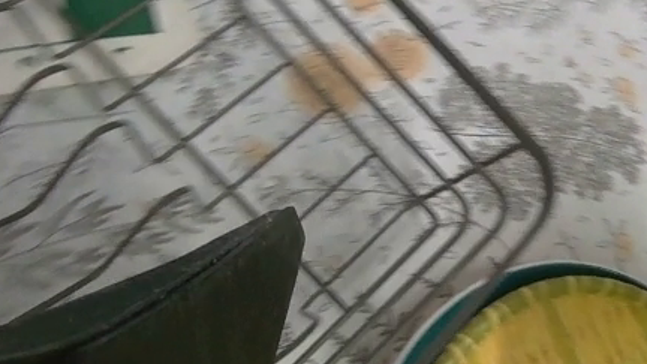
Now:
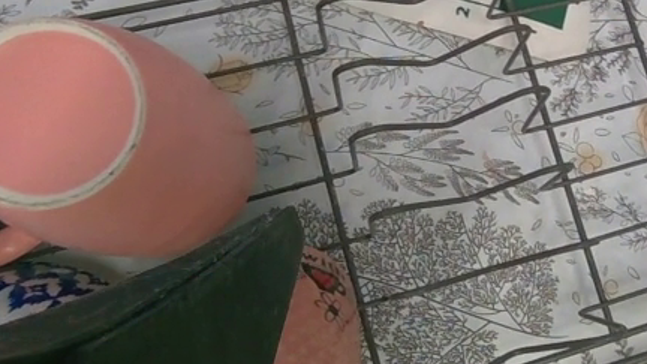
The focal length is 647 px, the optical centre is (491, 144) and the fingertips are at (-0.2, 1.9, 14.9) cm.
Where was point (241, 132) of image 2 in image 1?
out of view
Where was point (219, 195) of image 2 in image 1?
out of view
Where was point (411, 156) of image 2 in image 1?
[50, 243]
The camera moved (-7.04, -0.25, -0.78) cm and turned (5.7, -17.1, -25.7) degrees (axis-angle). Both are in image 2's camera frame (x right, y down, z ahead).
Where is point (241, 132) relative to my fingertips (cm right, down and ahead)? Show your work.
Match in image 1: out of view, so can't triangulate
Estimated depth ≈ 26.8 cm
Right of the camera = (x − centre x) × depth / focal length = (241 − 491) × 26.8 / 647 = -10.4 cm
Down from the camera = (y − centre y) × depth / focal length = (132 − 144) × 26.8 / 647 = -0.5 cm
Offset = (right, down, depth) − fingertips = (-10.4, -0.5, 26.8) − (-0.2, 1.9, 14.9) = (-10.2, -2.4, 11.9) cm
Would closing now pinch that exact spot? no
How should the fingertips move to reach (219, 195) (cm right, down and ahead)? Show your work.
Match in image 1: out of view, so can't triangulate
Estimated depth ≈ 24.6 cm
Right of the camera = (x − centre x) × depth / focal length = (219 − 491) × 24.6 / 647 = -10.3 cm
Down from the camera = (y − centre y) × depth / focal length = (195 − 144) × 24.6 / 647 = 1.9 cm
Offset = (right, down, depth) − fingertips = (-10.3, 1.9, 24.6) − (-0.2, 1.9, 14.9) = (-10.1, 0.0, 9.7) cm
Would closing now pinch that exact spot? no
